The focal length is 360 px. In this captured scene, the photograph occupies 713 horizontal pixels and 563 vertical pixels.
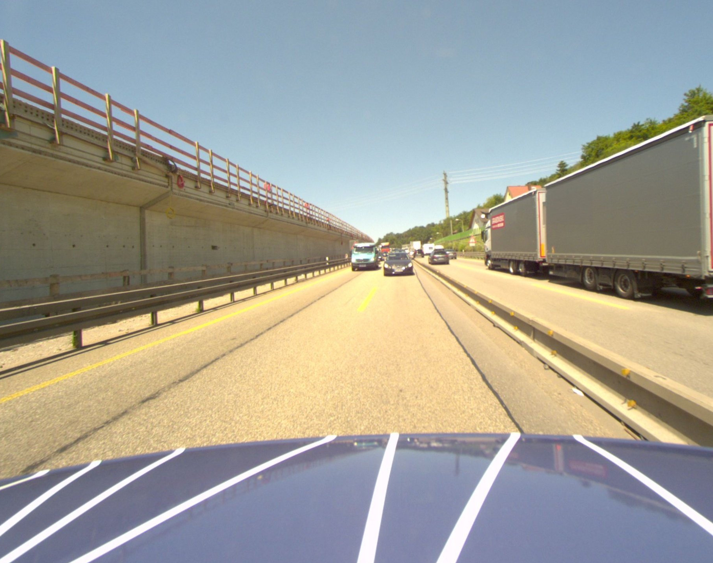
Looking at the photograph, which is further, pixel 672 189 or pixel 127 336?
pixel 127 336

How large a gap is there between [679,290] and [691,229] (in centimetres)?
157

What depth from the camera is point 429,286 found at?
15.6m

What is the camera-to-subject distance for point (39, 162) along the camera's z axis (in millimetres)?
9220

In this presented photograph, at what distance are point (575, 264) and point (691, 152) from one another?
219 inches

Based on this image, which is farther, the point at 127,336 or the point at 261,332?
the point at 127,336

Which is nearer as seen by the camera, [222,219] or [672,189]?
[672,189]

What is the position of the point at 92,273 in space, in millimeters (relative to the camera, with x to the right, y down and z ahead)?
(-8095, -307, 12148)

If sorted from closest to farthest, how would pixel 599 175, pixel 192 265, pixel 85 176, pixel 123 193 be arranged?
pixel 599 175 < pixel 85 176 < pixel 123 193 < pixel 192 265

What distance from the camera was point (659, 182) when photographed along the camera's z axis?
7.38 m

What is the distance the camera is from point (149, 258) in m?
14.4

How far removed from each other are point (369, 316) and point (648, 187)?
7.61 m

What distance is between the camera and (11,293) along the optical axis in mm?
8334

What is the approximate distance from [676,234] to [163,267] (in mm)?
16696

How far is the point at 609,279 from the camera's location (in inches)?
386

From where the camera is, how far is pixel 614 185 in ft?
29.4

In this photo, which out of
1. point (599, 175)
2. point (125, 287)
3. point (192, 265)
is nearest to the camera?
point (599, 175)

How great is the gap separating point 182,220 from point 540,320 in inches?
591

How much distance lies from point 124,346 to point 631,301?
12.4m

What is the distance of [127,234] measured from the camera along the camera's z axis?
13574mm

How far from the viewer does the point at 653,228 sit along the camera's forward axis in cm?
759

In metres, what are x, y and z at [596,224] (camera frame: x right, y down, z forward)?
(7.35, -1.73, 10.05)

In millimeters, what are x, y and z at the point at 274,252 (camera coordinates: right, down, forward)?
(-5965, -2278, 27654)
